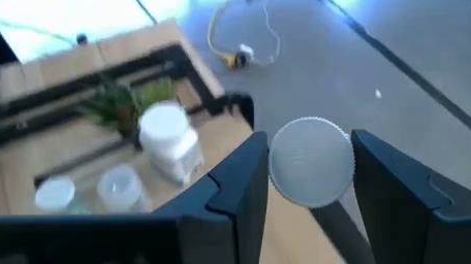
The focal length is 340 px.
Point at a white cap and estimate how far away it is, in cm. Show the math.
Pixel: (308, 162)
Opposite edges: (311, 117), (311, 207)
Span in the image = 207 − 117 = 90 px
True span ≈ 2.7 cm
Distance from the camera = focal length × true span ÷ span in the image = 340 × 2.7 ÷ 90 = 10.2 cm
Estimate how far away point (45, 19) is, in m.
2.07
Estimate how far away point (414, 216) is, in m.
0.06
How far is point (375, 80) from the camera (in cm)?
187.9
